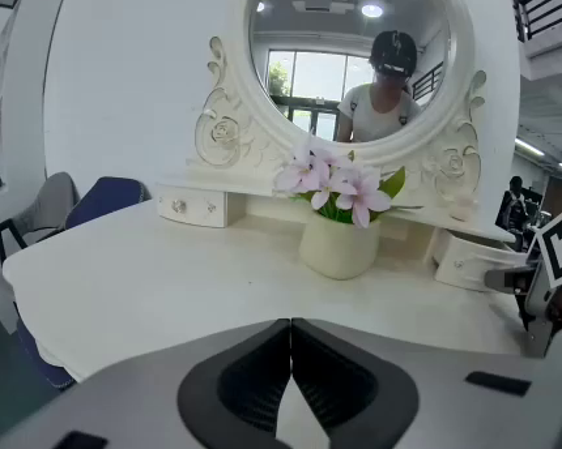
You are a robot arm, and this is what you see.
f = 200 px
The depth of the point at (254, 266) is 0.272 metres.
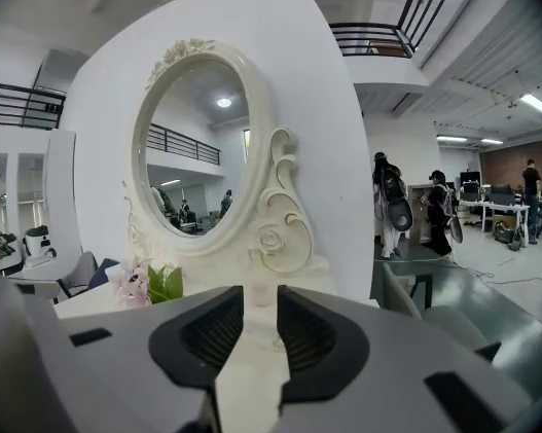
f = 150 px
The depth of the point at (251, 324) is 0.241 metres.
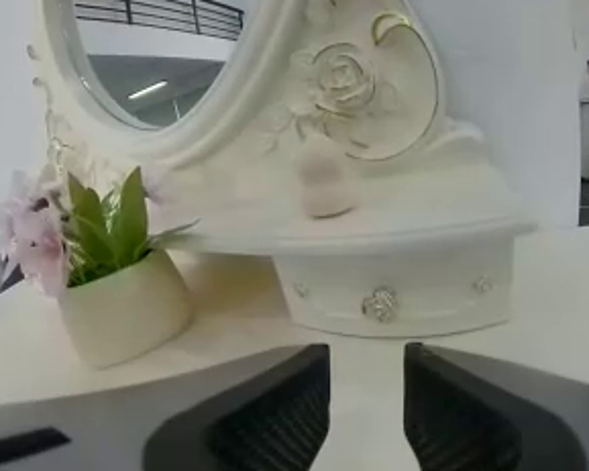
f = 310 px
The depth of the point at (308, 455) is 0.097 metres.
